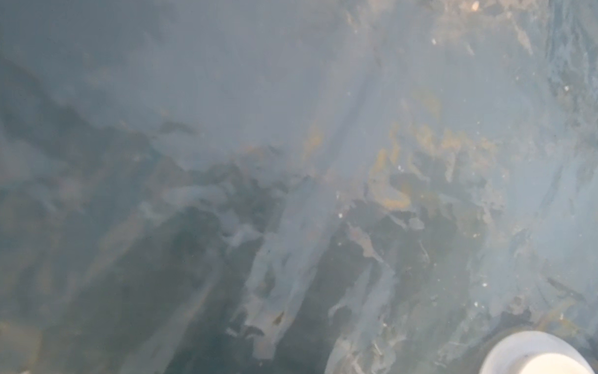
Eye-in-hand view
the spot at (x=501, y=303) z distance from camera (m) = 0.107
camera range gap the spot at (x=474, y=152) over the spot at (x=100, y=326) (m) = 0.029
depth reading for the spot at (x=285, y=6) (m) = 0.089
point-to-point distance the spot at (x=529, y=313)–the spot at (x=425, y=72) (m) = 0.091
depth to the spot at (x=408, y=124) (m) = 0.098
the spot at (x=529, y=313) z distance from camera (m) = 0.110
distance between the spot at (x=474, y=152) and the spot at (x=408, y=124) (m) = 0.028
